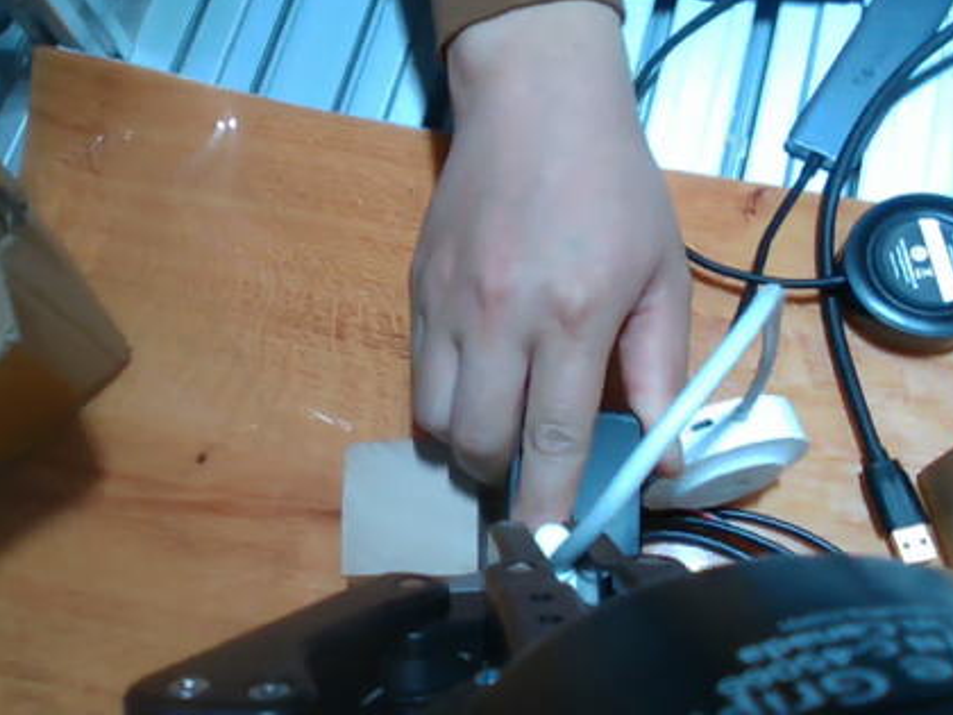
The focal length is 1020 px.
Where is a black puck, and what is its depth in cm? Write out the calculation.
Position in the image: (926, 250)
Opposite edges: (913, 196), (945, 347)
Apparent size = sqrt((945 - 913)^2 + (347 - 196)^2) = 154 px
Real size ≈ 6.1 cm
Depth = focal length * real size / apparent size = 1020 * 6.1 / 154 = 40.4 cm
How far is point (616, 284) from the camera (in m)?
0.303
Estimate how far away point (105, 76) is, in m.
0.494
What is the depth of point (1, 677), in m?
0.414
